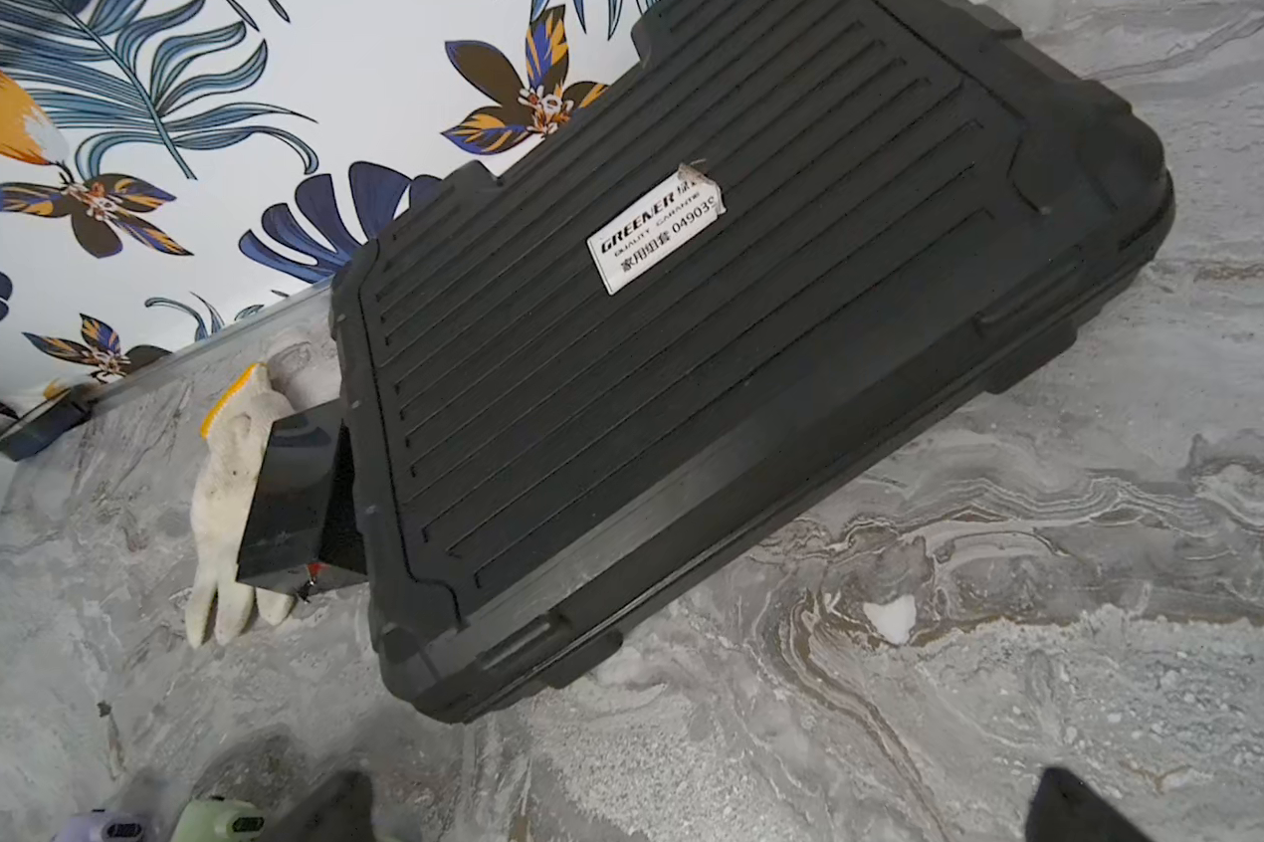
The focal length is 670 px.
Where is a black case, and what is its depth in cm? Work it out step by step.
Pixel: (586, 436)
Edges: (371, 584), (1021, 40)
Size in pixels = sqrt((1021 - 371)^2 + (584 - 40)^2) = 848 px
Real size: about 35.1 cm
Distance = focal length * real size / size in pixels = 670 * 35.1 / 848 = 27.7 cm
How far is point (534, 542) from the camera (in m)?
0.275
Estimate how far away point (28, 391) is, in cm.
70.5
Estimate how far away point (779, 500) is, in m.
0.268
